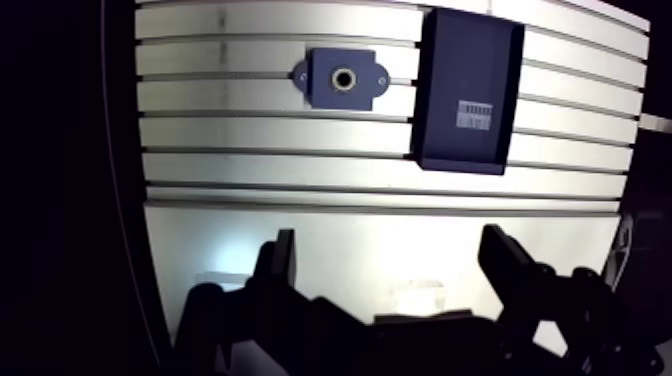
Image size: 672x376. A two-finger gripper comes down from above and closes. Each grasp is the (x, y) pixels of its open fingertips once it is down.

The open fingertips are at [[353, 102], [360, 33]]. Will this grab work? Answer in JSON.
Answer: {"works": false, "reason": "finger_hits_object"}

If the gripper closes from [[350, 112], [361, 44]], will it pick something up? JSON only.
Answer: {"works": true}

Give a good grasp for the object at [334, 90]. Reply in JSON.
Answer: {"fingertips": [[349, 114], [354, 43]]}

